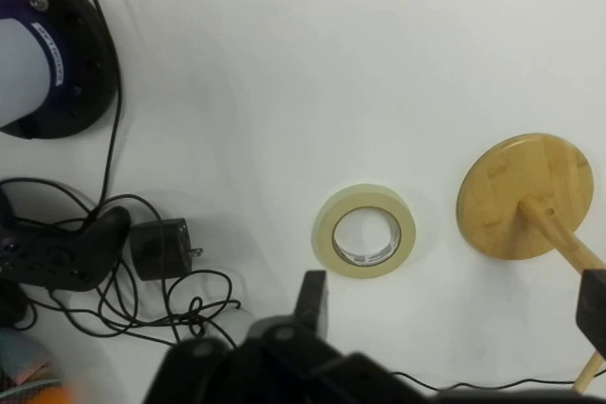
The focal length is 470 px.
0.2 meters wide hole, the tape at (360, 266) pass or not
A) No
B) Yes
B) Yes
